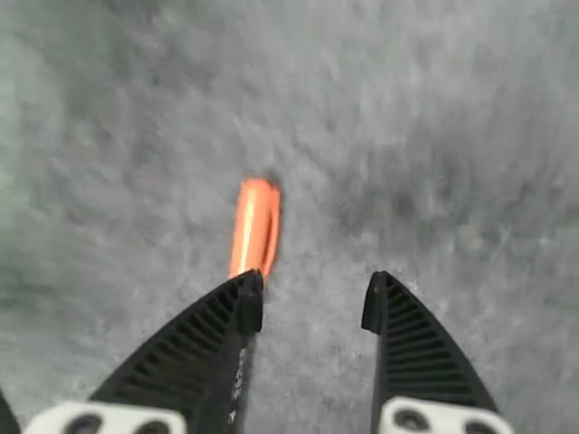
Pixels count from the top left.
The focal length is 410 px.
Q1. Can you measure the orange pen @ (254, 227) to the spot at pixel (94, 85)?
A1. around 8.3cm

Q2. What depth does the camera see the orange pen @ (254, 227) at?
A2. around 15.6cm

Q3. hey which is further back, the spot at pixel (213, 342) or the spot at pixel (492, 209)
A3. the spot at pixel (492, 209)

